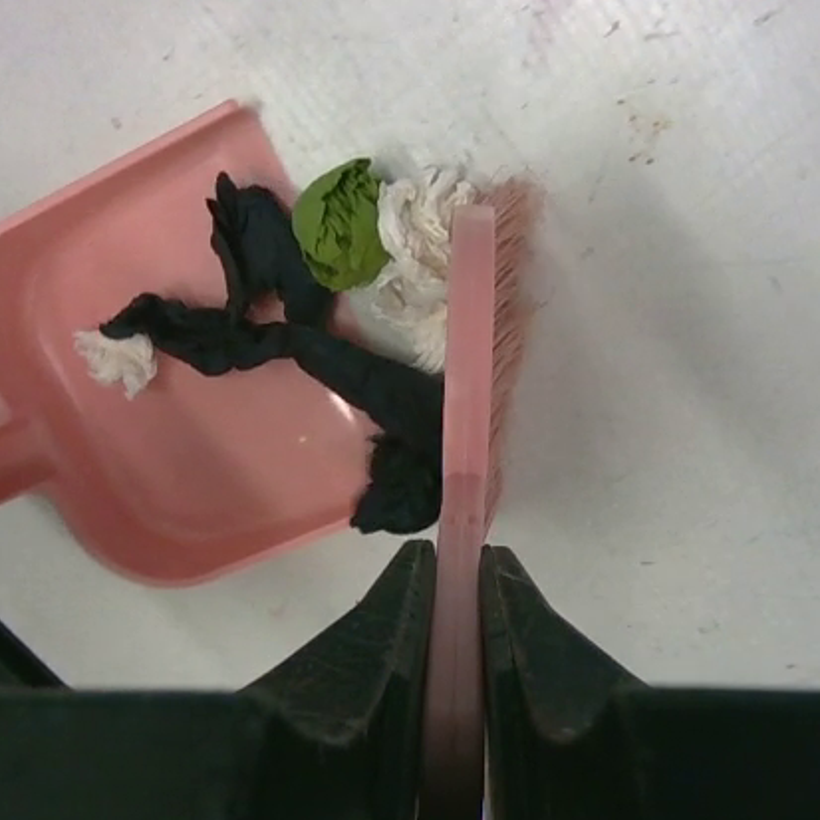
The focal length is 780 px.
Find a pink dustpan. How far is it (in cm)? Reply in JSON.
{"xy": [187, 481], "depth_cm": 31.1}
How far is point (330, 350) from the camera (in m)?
0.265
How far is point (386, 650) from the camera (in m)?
0.091
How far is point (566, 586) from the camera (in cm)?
30.2
